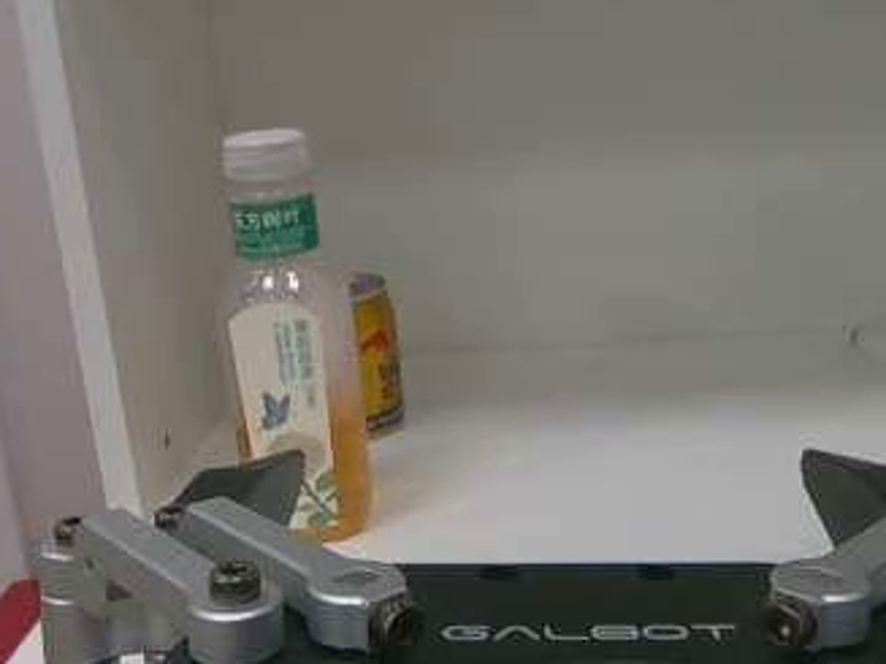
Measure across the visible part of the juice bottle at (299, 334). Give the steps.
True size: about 6.0 cm
Edge pixels: (225, 345), (351, 327)
Size in the image = sqrt((351 - 225)^2 + (345 - 327)^2) = 127 px
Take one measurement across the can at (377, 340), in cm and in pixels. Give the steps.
True size: about 9.5 cm
Edge pixels: (369, 273), (388, 429)
Size in the image = sqrt((388 - 369)^2 + (429 - 273)^2) = 157 px
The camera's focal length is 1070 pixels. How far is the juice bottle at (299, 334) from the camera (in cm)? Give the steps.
Distance from the camera = focal length * true size / size in the image = 1070 * 6.0 / 127 = 50.6 cm
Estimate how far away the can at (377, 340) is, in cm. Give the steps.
Distance from the camera = focal length * true size / size in the image = 1070 * 9.5 / 157 = 64.7 cm
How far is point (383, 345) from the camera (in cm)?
63.3
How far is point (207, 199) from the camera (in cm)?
70.2
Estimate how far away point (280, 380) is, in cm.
50.5
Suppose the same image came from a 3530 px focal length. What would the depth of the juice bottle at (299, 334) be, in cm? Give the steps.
Distance from the camera = focal length * true size / size in the image = 3530 * 6.0 / 127 = 166.8 cm
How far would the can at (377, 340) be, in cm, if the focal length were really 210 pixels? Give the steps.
Distance from the camera = focal length * true size / size in the image = 210 * 9.5 / 157 = 12.7 cm
